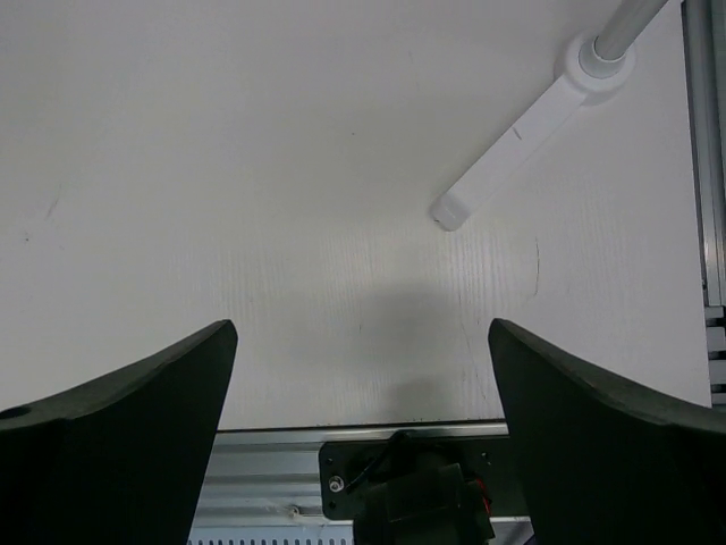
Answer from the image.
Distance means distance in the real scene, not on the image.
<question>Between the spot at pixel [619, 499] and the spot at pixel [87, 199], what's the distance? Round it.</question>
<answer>roughly 50 cm</answer>
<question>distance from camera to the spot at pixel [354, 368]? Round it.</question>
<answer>roughly 41 cm</answer>
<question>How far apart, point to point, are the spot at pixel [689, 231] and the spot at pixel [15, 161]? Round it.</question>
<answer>roughly 65 cm</answer>
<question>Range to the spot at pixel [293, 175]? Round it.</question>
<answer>roughly 42 cm</answer>
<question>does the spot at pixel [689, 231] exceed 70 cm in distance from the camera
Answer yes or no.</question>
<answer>no</answer>
